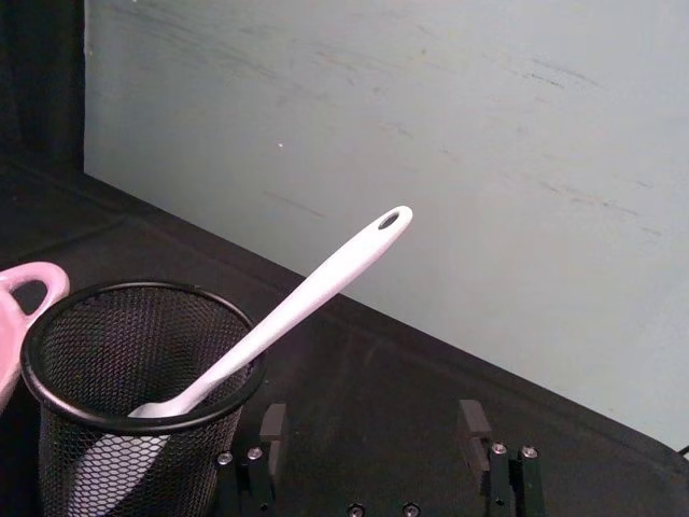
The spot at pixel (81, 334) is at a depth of 177 mm.
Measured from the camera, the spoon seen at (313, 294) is 177 mm away.
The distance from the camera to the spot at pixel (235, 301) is 376 mm.
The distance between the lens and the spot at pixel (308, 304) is 178 mm.
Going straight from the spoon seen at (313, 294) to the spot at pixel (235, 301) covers 216 mm.
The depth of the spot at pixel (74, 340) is 175 mm.
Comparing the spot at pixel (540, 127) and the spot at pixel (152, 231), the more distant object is the spot at pixel (540, 127).
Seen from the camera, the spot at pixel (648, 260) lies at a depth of 616 mm.
